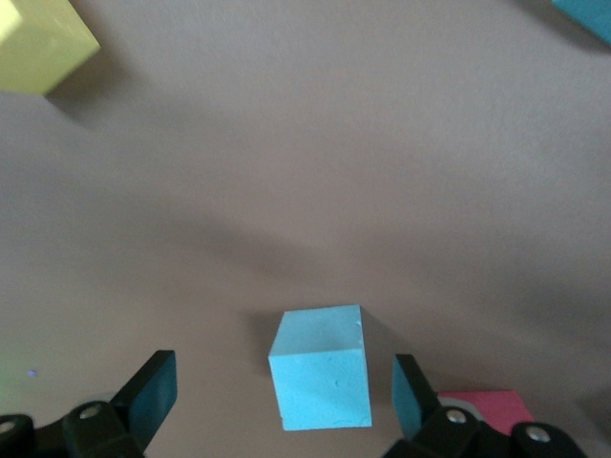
Operator: Would sliding the light blue block near [317, 355] leftward in the image start closing the horizontal gap to the pink block near [501, 407]?
Robot: No
Operator: From the camera's angle, does the light blue block near [317, 355] head right if it's pushed at the pink block near [501, 407]?
Robot: Yes
Operator: Moving your eyes upward from the bottom of the picture, which do you hit first: the light blue block near [317, 355] or the yellow block near [45, 38]?
Robot: The light blue block
Operator: Suppose the yellow block near [45, 38] gets flicked horizontally so it leaves the picture as soon as possible. Does it go right or left?
Robot: Left
